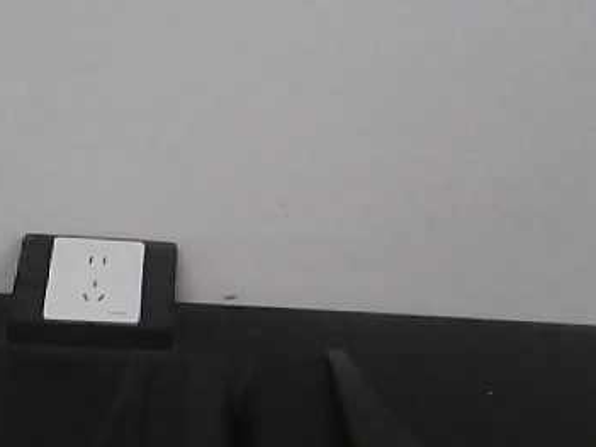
Q1. Tell me the distance from the viewpoint to pixel (481, 381).
A1. 30.6 in

Q2. Tell me the distance from the viewpoint to pixel (559, 113).
A2. 31.5 in

Q3. Range to pixel (182, 237)?
A3. 31.9 in

